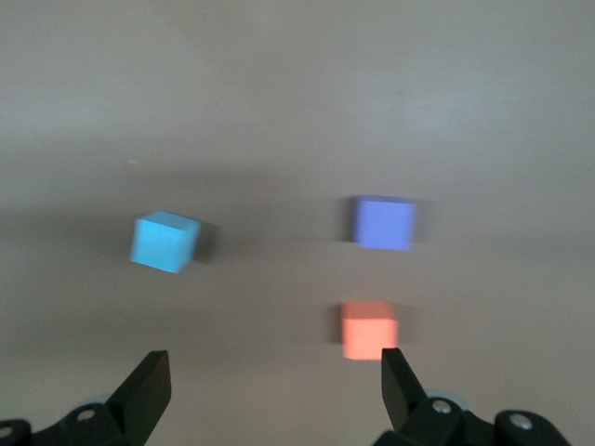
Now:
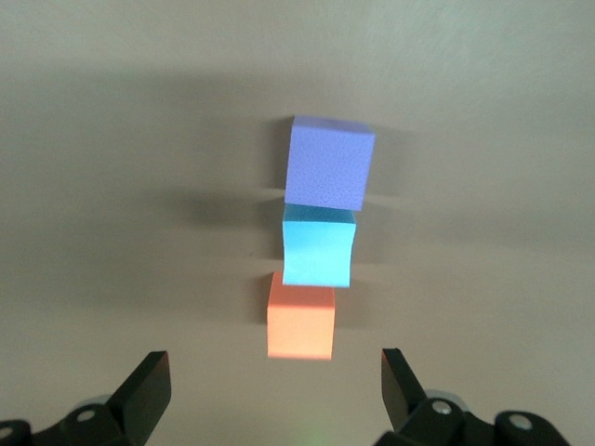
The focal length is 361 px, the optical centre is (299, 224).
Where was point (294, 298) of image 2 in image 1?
[363, 315]
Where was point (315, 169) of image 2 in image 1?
[376, 225]
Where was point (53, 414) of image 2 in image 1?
[169, 436]
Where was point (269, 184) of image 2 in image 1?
[340, 239]
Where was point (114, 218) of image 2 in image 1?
[236, 269]
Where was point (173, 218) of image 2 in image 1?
[276, 267]
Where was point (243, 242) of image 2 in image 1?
[323, 280]
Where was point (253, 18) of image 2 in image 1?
[330, 142]
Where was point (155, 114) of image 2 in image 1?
[269, 200]
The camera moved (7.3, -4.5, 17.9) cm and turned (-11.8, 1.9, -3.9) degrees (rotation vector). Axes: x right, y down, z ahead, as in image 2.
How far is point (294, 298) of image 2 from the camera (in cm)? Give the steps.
In image 1: (363, 315)
Lens distortion: small
With the camera's turn undone = (363, 315) rotated by (11.8, -1.9, 3.9) degrees = (345, 242)
Parallax in y = 242 − 298 = -56 px
Pixels from centre = 242 − 224 = 18 px
Depth = (focal length × move down − pixels from centre × move ahead) / parallax = (361 × (-4.5) − 18 × 17.9) / (-56) = (-1624.5 − 322.2) / (-56) = -1946.7 / (-56) = 34.8 cm
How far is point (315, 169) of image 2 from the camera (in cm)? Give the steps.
In image 1: (376, 225)
Lens distortion: small
With the camera's turn undone = (376, 225) rotated by (11.8, -1.9, 3.9) degrees = (367, 155)
Parallax in x = 367 − 315 = 52 px
Pixels from centre = 367 − 299 = 68 px
Depth = (focal length × move right − pixels from centre × move ahead) / parallax = (361 × 7.3 − 68 × 17.9) / 52 = (2635.3 − 1217.2) / 52 = 1418.1 / 52 = 27.3 cm
